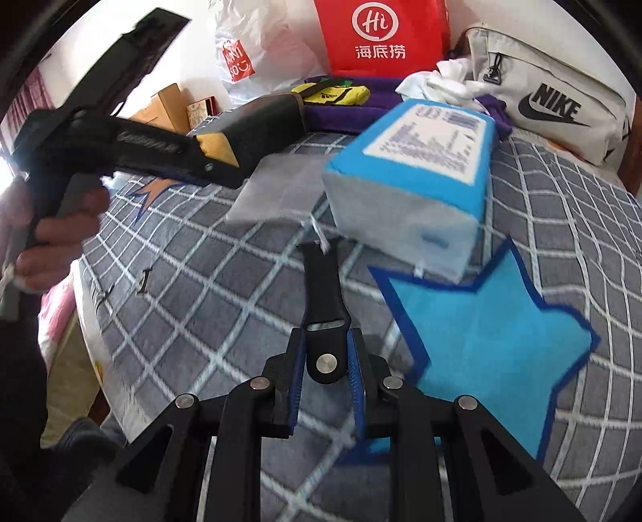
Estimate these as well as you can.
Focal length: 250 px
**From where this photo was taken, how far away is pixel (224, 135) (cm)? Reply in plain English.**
It's roughly 20.2 centimetres from the lens.

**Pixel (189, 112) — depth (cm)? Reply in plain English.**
The camera is 72.5 centimetres from pixel (189, 112).

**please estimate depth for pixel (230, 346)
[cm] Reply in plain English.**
About 13.7 centimetres from the camera.

